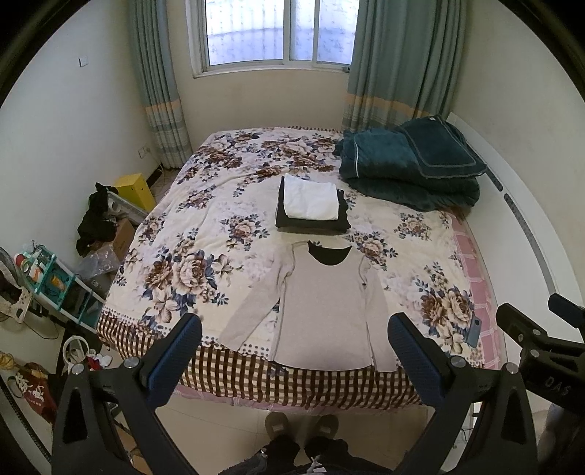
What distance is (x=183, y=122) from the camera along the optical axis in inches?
63.56

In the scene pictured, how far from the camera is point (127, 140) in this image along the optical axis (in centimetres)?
138.3

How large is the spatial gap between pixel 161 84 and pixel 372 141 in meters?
1.676

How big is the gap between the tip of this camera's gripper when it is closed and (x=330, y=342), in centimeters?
52.5

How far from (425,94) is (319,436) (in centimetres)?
209.2

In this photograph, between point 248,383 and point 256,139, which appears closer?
point 248,383

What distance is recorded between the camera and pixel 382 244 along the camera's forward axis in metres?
0.851

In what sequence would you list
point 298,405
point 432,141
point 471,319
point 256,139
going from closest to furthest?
point 298,405, point 471,319, point 432,141, point 256,139

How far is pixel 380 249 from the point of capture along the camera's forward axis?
835 millimetres

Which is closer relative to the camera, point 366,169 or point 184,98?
point 366,169

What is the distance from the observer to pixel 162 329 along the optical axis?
23.74 inches

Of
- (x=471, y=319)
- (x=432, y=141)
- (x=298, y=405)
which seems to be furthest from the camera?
(x=432, y=141)

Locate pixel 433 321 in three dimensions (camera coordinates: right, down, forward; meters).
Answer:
(0.479, 0.259, 0.635)

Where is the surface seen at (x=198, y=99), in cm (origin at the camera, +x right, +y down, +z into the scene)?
(-82.5, -126.7, 148.8)

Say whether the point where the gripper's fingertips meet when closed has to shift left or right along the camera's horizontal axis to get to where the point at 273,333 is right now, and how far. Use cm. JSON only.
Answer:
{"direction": "left", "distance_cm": 5.9}

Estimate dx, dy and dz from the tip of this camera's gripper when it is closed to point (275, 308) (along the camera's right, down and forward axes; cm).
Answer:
(-5.7, 15.2, 53.4)

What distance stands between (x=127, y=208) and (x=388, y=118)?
2059mm

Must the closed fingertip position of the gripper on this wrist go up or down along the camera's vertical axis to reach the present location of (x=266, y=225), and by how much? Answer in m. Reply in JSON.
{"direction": "up", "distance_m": 0.122}

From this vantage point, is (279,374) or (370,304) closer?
(279,374)

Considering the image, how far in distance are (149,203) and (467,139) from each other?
7.858ft

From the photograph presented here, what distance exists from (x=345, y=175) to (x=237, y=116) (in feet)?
3.902

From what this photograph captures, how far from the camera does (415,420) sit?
2.385 feet

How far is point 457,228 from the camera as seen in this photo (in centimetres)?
94.4

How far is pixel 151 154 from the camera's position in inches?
68.31

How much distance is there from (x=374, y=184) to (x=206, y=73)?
1.631 m

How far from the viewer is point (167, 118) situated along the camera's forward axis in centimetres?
149.2

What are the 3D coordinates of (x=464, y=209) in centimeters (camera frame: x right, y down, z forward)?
(100.8, -21.9, 103.6)
